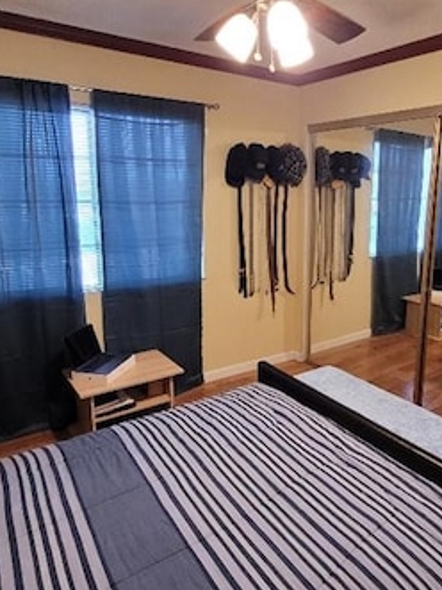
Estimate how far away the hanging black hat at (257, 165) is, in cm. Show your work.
Edge pixels: (256, 142), (256, 182)
Real size ≈ 29.8 cm
Apparent size = 182 - 142 = 40 px
Focal length ≈ 430 px
Distance from the camera = focal length * real size / apparent size = 430 * 29.8 / 40 = 320.4 cm
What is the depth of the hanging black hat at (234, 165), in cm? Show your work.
Edge pixels: (236, 143), (234, 188)
Real size ≈ 33.2 cm
Apparent size = sqrt((236 - 234)^2 + (188 - 143)^2) = 45 px
Distance from the camera = focal length * real size / apparent size = 430 * 33.2 / 45 = 317.2 cm
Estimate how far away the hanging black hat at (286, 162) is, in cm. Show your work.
Edge pixels: (286, 143), (286, 187)
Real size ≈ 34.5 cm
Apparent size = 187 - 143 = 44 px
Distance from the camera = focal length * real size / apparent size = 430 * 34.5 / 44 = 337.2 cm
